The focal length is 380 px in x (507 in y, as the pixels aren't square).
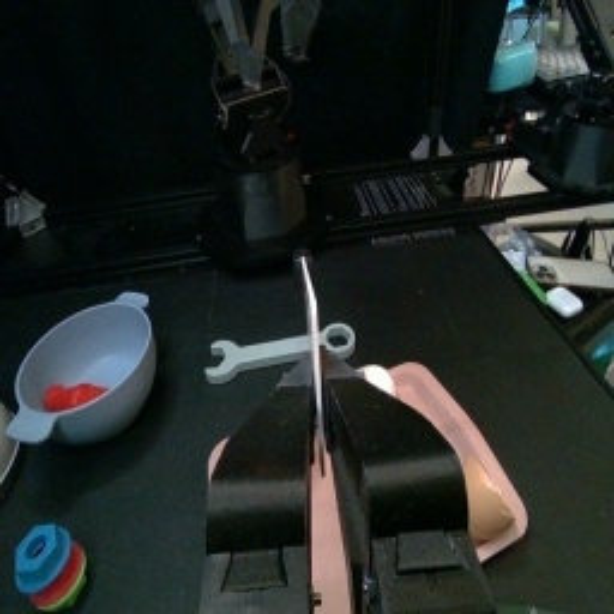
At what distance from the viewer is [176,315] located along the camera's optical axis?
49.8 cm

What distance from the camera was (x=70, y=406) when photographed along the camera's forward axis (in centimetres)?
35.5

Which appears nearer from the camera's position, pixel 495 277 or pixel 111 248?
pixel 495 277

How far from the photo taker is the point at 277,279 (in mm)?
535

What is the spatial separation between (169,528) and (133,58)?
0.598m

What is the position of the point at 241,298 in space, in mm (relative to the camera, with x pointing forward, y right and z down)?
(512, -91, -11)

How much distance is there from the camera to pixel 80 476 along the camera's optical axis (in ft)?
1.154

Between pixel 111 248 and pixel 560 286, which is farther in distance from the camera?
pixel 560 286

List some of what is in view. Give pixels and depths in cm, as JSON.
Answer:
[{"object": "pinkish board", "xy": [456, 413], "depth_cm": 35.6}, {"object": "bowl", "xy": [85, 372], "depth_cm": 41.4}]

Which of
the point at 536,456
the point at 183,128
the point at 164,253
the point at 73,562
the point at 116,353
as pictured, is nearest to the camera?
the point at 73,562

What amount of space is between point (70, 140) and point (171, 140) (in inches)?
7.11

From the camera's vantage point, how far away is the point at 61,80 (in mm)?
644

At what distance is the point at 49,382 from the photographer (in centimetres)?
38.4

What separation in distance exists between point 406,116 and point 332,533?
646 mm

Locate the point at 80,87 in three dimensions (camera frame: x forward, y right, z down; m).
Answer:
(0.652, -0.398, -0.292)

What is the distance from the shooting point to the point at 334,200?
0.690 metres

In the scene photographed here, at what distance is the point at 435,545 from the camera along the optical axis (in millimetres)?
71

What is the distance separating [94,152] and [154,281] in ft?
0.980
